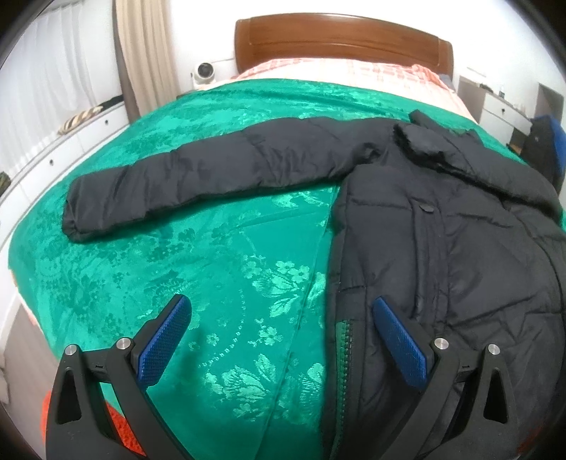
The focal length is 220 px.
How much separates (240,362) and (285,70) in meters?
1.599

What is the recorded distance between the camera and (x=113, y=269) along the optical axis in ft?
0.552

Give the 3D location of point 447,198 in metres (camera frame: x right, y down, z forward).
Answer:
(0.173, -0.037, 0.176)

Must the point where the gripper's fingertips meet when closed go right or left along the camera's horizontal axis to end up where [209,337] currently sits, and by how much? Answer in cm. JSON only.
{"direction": "left", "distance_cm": 4.8}

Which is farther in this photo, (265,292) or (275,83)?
(275,83)

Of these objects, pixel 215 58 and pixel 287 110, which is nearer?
pixel 287 110

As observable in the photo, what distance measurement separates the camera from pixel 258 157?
24.5 cm

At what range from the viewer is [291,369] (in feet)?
0.380

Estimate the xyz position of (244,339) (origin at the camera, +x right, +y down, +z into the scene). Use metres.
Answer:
(-0.024, 0.069, 0.131)

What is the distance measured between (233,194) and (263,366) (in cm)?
16.7

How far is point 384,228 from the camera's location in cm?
16.4

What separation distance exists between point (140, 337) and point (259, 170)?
0.202 metres

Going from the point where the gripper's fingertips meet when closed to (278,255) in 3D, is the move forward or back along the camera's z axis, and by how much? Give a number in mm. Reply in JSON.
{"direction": "forward", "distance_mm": 48}

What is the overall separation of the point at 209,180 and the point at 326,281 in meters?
0.158

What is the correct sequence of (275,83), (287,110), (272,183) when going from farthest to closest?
(275,83) → (287,110) → (272,183)

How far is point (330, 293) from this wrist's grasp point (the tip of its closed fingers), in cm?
3.7

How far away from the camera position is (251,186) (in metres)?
0.223

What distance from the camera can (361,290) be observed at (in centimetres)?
13.0

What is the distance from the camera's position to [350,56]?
4.046 feet

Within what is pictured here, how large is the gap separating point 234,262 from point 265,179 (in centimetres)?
10.0

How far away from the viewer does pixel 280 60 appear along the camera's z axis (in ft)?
4.446

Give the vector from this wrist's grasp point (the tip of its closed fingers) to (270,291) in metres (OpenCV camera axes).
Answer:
(-0.008, 0.007, 0.025)

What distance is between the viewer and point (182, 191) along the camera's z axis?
21.3 cm

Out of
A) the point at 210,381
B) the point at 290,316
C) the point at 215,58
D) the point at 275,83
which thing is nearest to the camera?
the point at 210,381

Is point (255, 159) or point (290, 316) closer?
point (290, 316)

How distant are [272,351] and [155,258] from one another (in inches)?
5.28

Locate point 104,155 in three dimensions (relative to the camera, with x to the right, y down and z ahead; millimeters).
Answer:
(-453, -203, 395)
